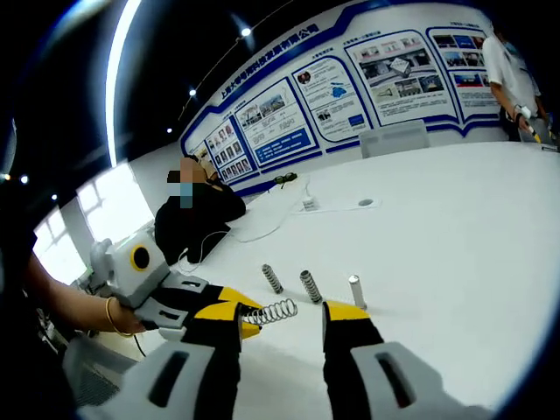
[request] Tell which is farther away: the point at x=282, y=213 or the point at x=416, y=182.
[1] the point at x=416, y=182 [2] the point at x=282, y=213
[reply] 2
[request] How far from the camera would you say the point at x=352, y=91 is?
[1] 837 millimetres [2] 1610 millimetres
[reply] 2
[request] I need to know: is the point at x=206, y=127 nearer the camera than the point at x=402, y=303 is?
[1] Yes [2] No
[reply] 2
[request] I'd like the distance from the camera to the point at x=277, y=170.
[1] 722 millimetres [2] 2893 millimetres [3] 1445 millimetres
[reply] 2
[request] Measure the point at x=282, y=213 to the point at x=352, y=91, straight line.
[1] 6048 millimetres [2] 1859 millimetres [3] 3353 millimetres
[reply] 2
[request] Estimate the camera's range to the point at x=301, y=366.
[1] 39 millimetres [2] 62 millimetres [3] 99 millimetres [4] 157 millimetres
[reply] 4
